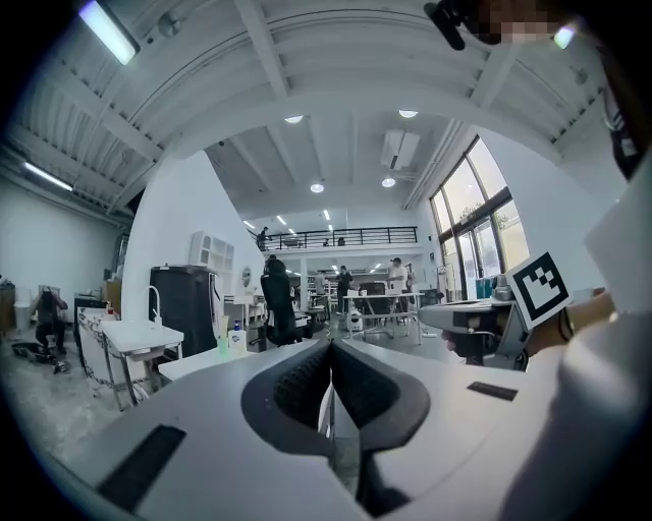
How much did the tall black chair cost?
I can't tell the chair's price from the photo.
Please compare point (309, 123) and the bottle @ (237, 337) and say which is nearer to the camera.
The bottle @ (237, 337).
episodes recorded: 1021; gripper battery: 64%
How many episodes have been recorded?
1021 episodes
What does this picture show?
It is a wide fisheye view of a bright, high-ceilinged workspace with white tables, black chairs, a few people in the background, an upper level with a railing, and a square black-and-white marker on the right.
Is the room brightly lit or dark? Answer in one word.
Bright
From where the camera sits, does point (290, 225) lie nearer than point (432, 137)? (Y/N)
N.
